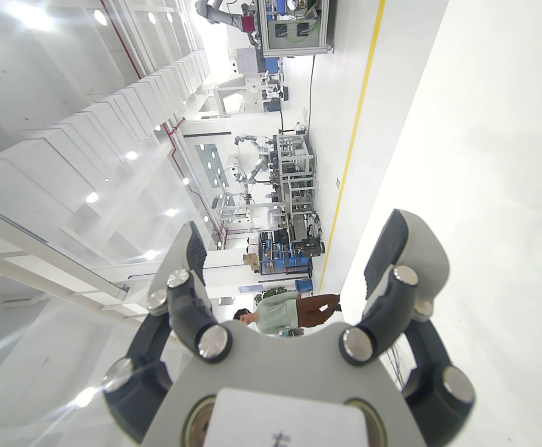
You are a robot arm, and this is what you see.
distance camera pixel column 143, row 51
(in m) Answer in a sentence.
=> Pixel column 143, row 51 sits 4.22 m from the camera.
Quick one: depth of pixel column 90, row 371 in m? Answer in a sentence.
=> The estimated depth of pixel column 90, row 371 from the camera is 3.77 m.
Does pixel column 491, row 349 or pixel column 230, row 136 sit farther from the camera? Answer in a sentence.
=> Ranking pixel column 491, row 349 and pixel column 230, row 136 by depth, the farther comes out as pixel column 230, row 136.
closest to cam between pixel column 358, row 189 and pixel column 72, row 140? Answer in a sentence.
=> Of pixel column 358, row 189 and pixel column 72, row 140, the camera is closer to pixel column 358, row 189.
Looking at this photo, what's the depth of pixel column 334, row 277 in m? Answer in a sentence.
=> The depth of pixel column 334, row 277 is 3.52 m.
Find the distance between pixel column 334, row 277 and pixel column 230, row 136. (in m) Answer in a sentence.
=> Pixel column 334, row 277 and pixel column 230, row 136 sit about 5.01 m from each other.
